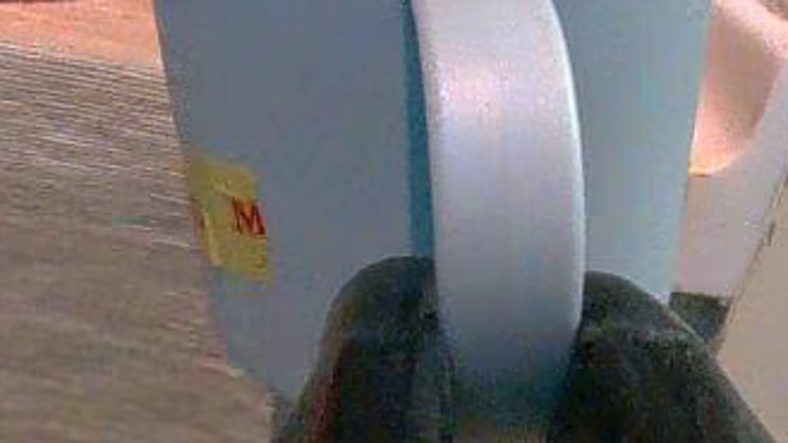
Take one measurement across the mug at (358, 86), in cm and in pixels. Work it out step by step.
True span ≈ 7.0 cm
Edges: (171, 86), (698, 86)
Span in the image = 698 - 171 = 527 px
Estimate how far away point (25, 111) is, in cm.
22.8
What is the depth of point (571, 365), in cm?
8.6
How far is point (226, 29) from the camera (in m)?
0.11
